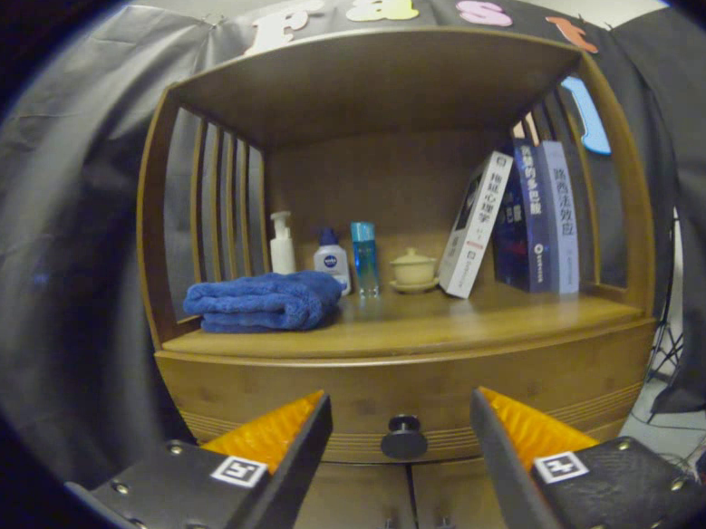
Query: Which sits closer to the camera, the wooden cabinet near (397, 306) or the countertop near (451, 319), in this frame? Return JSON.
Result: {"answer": "countertop"}
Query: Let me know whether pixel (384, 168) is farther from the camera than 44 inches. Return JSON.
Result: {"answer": false}
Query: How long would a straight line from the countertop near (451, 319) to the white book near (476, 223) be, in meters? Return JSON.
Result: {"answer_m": 0.177}
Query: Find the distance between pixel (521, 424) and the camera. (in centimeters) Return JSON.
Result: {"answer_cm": 8.8}
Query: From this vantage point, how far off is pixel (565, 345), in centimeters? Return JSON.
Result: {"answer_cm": 20.2}
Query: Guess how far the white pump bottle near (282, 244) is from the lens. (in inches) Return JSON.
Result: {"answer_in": 21.6}
